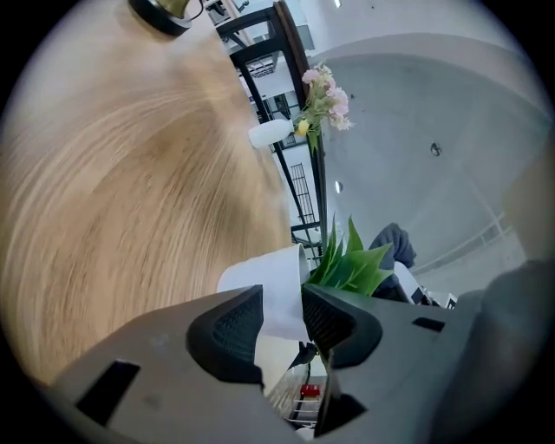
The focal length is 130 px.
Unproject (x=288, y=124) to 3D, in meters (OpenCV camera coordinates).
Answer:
(0.023, -0.260, 0.303)

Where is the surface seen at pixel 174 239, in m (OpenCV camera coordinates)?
(-0.092, 0.016, 0.097)

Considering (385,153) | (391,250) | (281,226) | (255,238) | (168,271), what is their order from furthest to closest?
(385,153) → (281,226) → (255,238) → (391,250) → (168,271)

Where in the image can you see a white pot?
[270,287]

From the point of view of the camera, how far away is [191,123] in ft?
0.41

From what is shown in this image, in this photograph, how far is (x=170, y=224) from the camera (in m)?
0.10

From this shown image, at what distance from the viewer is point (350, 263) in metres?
0.11

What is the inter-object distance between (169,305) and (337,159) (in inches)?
279.39

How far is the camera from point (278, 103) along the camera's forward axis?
5207mm

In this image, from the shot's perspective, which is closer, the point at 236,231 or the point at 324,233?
the point at 236,231

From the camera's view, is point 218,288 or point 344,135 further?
point 344,135

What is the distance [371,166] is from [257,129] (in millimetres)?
4825

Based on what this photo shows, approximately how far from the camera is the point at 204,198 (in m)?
0.14

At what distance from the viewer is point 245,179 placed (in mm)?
262

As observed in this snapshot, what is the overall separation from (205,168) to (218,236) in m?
0.09

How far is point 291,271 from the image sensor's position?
0.345 feet

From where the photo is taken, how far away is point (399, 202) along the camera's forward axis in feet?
9.29

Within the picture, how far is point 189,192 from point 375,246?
23.8cm
